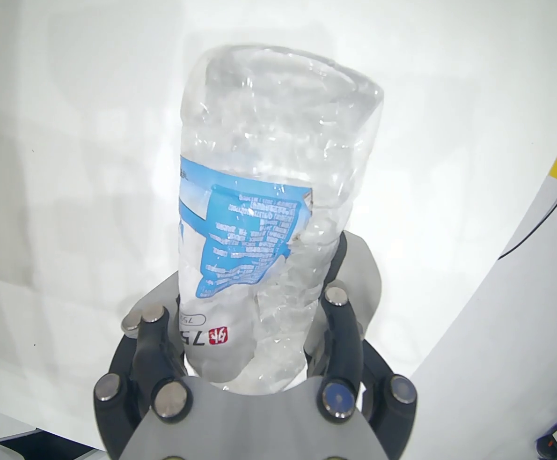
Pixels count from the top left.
Guess how far the spot at (94, 446) is from the lens. In meters, please.
Roughly 0.232m
Say which is nearer to the lens: the spot at (401, 175) or the spot at (467, 419).
The spot at (401, 175)
Now find how far the spot at (401, 175) is from the spot at (126, 220). In meters, please.
Roughly 0.151m
